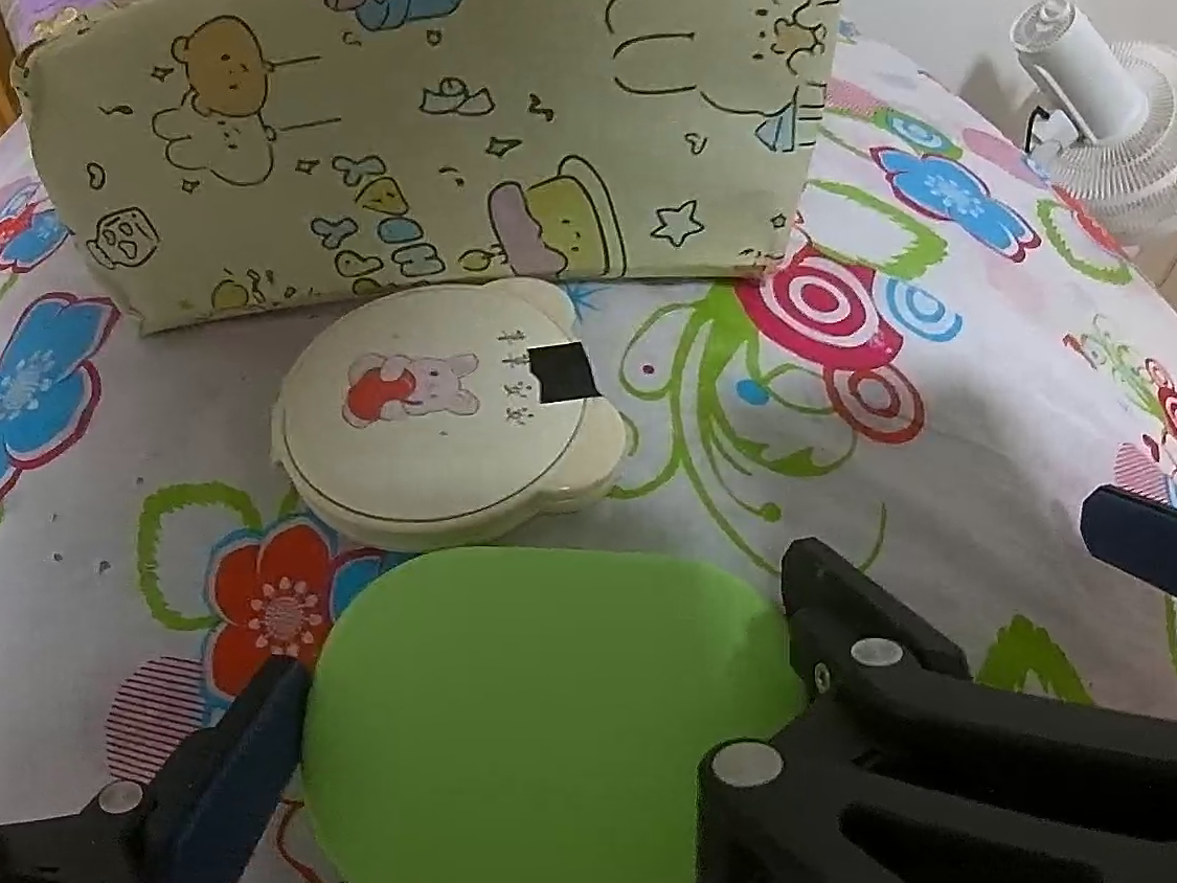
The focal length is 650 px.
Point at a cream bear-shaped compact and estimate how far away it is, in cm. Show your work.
Location: (446, 414)
Opposite edges: (287, 472), (589, 364)
Apparent size = √((589 − 287)² + (472 − 364)²) = 321 px
Actual size ≈ 7.3 cm
Distance = focal length × actual size / apparent size = 650 × 7.3 / 321 = 14.8 cm
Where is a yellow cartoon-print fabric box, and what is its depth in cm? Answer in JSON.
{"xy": [562, 89], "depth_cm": 11.8}
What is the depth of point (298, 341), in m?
0.164
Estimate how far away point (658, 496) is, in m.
0.139
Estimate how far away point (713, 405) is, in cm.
15.3
